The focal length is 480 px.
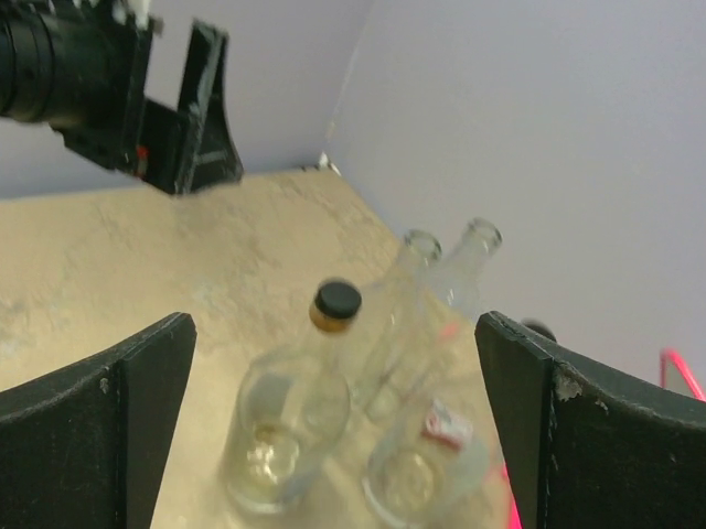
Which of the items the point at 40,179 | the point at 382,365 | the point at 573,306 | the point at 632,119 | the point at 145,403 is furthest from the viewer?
the point at 40,179

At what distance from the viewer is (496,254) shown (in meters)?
0.665

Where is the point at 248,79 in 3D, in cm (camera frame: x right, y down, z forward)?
(-16.1, -28.3, 73.4)

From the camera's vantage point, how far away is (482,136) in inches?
25.50

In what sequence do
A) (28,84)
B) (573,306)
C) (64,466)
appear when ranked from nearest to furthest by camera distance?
1. (64,466)
2. (28,84)
3. (573,306)

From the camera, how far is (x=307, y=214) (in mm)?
770

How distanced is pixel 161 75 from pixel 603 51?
1.794 feet

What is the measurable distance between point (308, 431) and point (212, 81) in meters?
0.248

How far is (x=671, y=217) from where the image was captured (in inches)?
19.37

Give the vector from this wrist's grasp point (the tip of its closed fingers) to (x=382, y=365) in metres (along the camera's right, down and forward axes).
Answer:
(0.032, 0.074, 0.284)

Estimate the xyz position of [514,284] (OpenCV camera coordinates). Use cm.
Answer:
(21.8, 2.8, 65.3)

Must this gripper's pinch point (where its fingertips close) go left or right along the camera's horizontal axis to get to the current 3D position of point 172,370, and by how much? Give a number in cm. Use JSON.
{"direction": "left", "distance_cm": 4.3}

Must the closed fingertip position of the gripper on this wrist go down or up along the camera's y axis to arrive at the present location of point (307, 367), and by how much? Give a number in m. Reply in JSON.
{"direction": "down", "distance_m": 0.051}

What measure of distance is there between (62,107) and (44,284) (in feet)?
1.158

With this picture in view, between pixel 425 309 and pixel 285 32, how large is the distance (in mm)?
512

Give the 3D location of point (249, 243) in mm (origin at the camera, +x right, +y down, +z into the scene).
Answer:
(-148, -30, 681)

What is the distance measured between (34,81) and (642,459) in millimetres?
279

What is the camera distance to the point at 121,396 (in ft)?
0.324

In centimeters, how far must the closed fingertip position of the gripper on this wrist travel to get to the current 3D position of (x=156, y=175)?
19.4

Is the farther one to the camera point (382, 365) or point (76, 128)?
point (382, 365)

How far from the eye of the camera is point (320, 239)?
2.416 feet

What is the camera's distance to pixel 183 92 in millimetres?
276

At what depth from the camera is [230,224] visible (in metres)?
0.697

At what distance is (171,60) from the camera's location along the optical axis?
645 millimetres

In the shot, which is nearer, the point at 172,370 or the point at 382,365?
the point at 172,370

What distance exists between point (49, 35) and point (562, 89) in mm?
512

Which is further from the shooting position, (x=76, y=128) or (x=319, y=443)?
(x=319, y=443)
